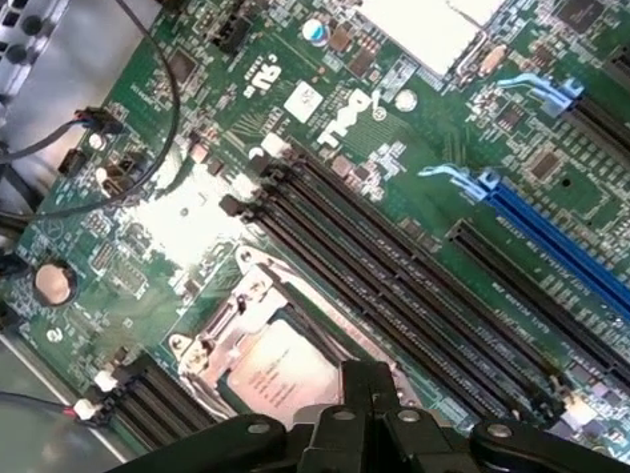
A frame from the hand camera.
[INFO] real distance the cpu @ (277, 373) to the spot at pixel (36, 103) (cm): 18
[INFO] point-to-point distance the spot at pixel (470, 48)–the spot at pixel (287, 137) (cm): 8
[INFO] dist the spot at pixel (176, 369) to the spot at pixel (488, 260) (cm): 15
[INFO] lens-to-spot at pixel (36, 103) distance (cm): 26
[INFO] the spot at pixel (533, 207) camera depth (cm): 19
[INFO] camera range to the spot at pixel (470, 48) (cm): 19
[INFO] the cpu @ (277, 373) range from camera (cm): 22
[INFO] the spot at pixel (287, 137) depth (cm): 22
